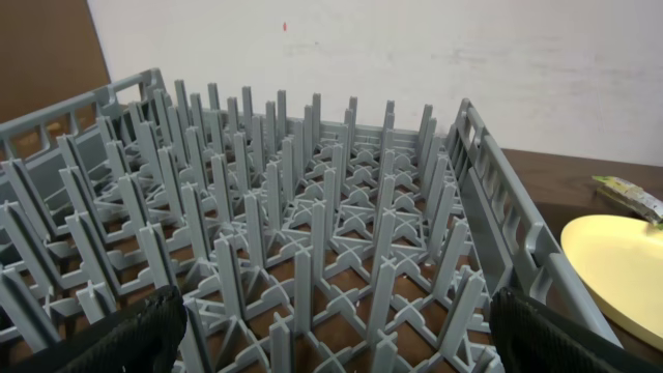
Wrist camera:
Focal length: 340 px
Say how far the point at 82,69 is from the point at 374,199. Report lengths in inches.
21.6 inches
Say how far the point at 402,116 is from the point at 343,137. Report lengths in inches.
6.1 inches
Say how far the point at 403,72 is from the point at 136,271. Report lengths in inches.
18.3 inches
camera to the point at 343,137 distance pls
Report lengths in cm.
I'd estimate 48.3 centimetres.
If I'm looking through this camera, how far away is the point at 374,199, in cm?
It's about 42.8 centimetres away.
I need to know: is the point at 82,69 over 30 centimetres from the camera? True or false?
true
